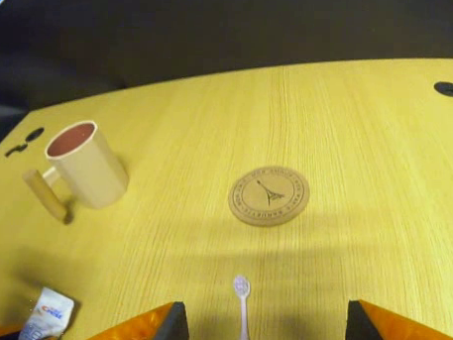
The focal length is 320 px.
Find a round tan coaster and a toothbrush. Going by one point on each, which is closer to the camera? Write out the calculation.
Round tan coaster: pixel (271, 192), depth ≈ 35.1 cm
Toothbrush: pixel (239, 282), depth ≈ 27.5 cm
Compare the depths: 27.5 < 35.1
Closer to the camera: toothbrush
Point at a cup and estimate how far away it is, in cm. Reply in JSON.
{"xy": [85, 163], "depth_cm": 33.4}
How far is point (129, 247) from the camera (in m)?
0.326
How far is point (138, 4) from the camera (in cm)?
45.3
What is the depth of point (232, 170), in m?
0.393
